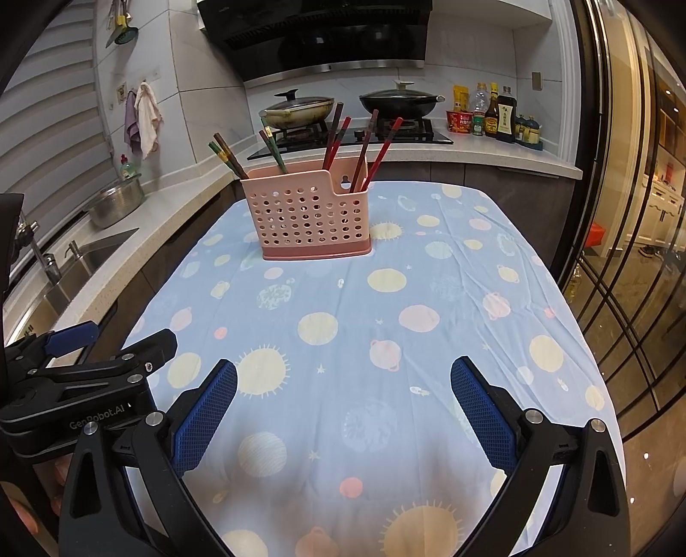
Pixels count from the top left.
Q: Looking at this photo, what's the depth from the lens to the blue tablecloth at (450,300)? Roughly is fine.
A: 326mm.
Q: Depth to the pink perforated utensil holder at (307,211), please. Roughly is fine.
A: 374mm.
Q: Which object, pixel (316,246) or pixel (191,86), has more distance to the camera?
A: Pixel (191,86).
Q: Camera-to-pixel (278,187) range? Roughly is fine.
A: 348mm.
